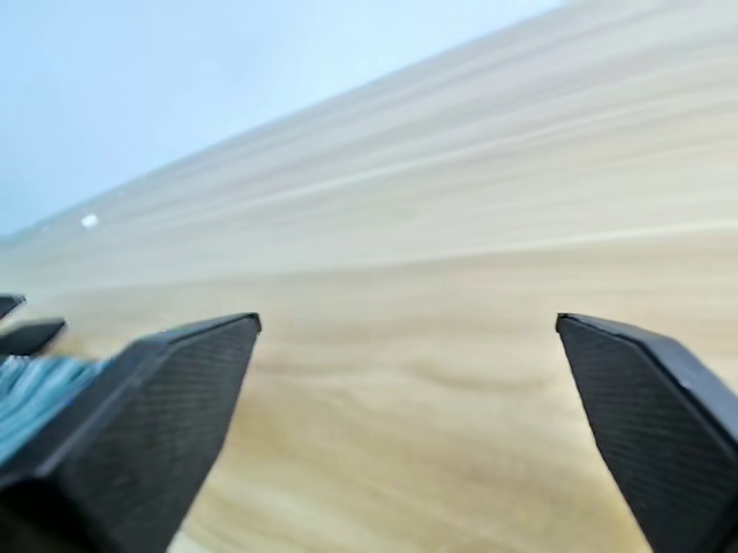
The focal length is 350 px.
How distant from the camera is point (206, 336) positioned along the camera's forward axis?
0.075 metres

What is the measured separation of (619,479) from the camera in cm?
7.3

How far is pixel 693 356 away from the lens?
0.063m

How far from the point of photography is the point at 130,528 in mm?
56

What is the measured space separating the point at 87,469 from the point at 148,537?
21 millimetres

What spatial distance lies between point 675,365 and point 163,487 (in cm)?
9.3

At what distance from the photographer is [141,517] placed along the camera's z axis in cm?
5.8

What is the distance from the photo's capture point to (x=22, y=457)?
4.5 centimetres

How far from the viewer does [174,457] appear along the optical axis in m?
0.066

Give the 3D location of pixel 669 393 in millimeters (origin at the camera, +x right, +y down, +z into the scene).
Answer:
(48, 16, 58)

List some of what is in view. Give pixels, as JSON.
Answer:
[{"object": "striped cloth", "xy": [29, 391]}]

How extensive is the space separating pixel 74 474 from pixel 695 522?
3.70 inches

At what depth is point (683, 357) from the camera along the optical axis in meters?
0.062

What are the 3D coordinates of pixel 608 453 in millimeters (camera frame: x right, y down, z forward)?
(52, 35, 78)
